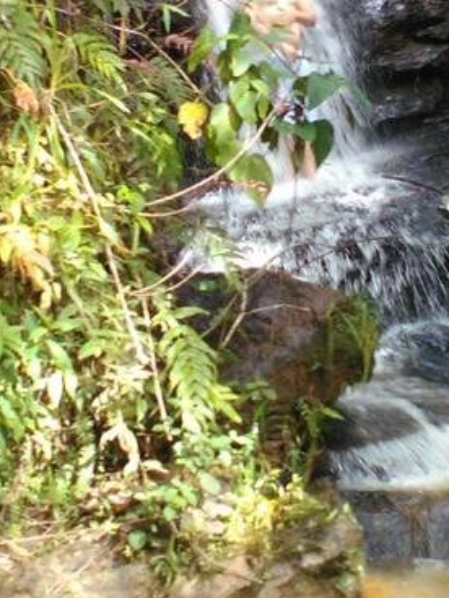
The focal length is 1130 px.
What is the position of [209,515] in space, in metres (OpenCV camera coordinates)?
(-0.05, 0.69, 3.76)

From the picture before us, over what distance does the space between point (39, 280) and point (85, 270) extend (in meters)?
0.23

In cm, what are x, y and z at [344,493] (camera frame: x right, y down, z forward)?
(46, 73, 439)

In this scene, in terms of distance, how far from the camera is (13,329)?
3.35 meters

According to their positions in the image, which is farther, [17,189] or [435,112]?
[435,112]

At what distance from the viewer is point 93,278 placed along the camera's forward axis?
361 centimetres

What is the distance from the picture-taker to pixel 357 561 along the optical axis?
377cm

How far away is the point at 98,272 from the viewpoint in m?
3.59

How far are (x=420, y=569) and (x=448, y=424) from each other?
111 centimetres

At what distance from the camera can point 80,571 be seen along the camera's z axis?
11.7 feet

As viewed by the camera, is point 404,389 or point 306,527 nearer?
point 306,527

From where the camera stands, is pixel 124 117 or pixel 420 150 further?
pixel 420 150

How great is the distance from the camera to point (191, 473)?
3.70m

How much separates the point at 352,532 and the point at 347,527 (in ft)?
0.08

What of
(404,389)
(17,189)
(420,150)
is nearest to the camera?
(17,189)

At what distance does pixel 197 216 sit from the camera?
4.44 metres

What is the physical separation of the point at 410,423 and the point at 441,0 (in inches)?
156

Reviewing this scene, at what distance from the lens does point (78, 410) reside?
369 centimetres

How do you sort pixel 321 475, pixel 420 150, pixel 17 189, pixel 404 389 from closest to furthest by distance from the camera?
pixel 17 189 < pixel 321 475 < pixel 404 389 < pixel 420 150

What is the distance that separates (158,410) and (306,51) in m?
4.17

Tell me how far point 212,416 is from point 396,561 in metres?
0.90

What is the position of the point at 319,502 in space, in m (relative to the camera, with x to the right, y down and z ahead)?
(0.33, 0.70, 4.01)

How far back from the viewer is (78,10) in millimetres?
4137
